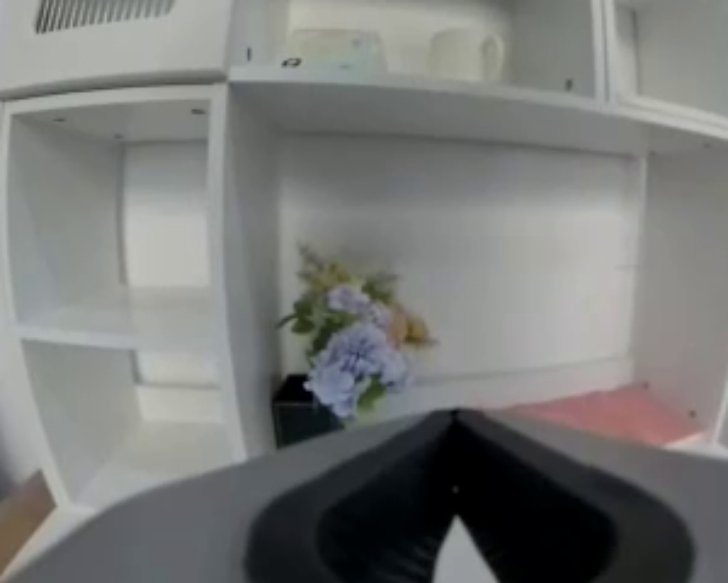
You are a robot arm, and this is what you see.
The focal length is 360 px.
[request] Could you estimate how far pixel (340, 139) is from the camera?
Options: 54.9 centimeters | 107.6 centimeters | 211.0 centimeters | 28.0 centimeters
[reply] 54.9 centimeters
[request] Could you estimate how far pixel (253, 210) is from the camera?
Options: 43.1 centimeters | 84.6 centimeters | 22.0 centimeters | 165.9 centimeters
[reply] 43.1 centimeters
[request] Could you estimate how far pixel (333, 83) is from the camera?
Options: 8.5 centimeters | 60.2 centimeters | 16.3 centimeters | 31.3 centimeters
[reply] 31.3 centimeters
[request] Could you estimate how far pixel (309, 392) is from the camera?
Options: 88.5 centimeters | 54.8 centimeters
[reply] 54.8 centimeters
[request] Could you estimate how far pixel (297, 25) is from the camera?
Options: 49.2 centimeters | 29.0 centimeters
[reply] 49.2 centimeters
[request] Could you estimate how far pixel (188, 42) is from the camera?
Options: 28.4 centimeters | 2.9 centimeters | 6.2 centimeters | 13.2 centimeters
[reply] 28.4 centimeters
